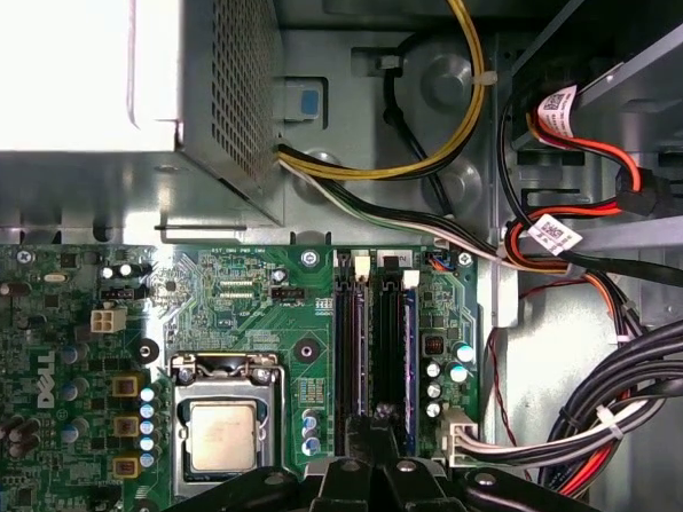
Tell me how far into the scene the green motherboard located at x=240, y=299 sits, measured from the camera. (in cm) 21.3 cm
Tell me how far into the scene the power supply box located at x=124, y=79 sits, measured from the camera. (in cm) 7.2 cm
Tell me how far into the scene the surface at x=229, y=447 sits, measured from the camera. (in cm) 20.6 cm
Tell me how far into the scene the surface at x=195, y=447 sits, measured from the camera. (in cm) 20.5 cm
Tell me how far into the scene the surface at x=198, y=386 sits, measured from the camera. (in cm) 20.6 cm
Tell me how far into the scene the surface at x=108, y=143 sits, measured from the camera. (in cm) 7.2 cm
